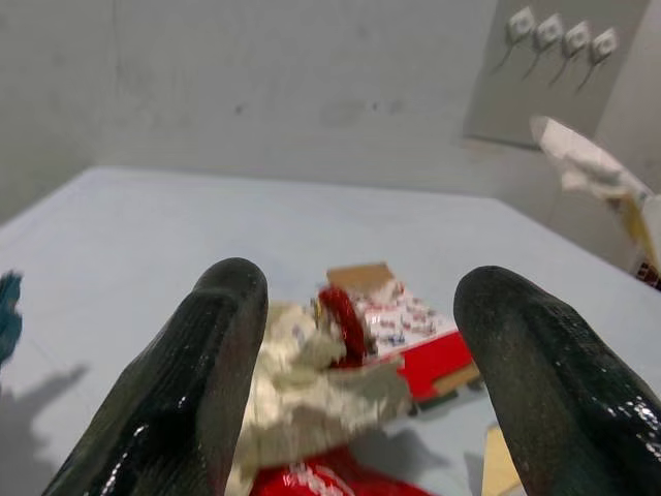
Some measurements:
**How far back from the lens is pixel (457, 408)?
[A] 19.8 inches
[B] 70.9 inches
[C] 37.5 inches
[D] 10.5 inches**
[D]

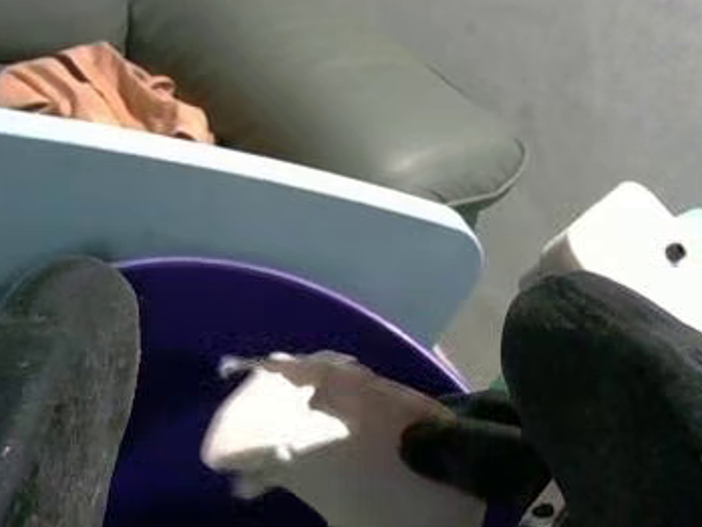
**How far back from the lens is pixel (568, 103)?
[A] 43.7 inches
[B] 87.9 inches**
[A]

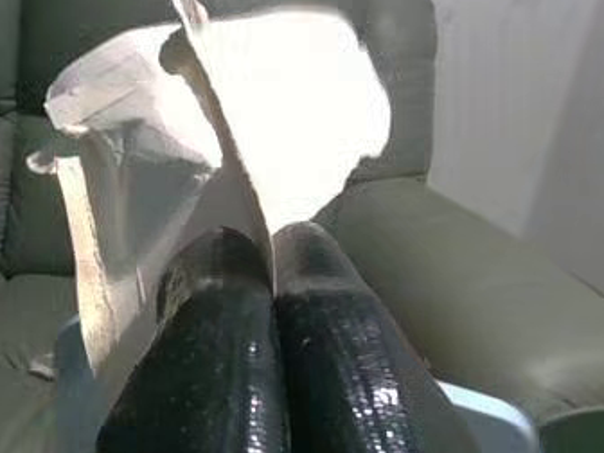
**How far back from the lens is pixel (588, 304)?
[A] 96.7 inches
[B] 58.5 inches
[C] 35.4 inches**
[C]

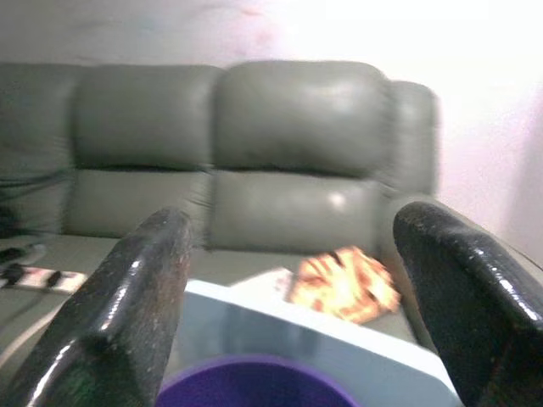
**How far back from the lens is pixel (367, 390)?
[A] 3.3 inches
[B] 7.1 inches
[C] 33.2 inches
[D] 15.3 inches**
[D]

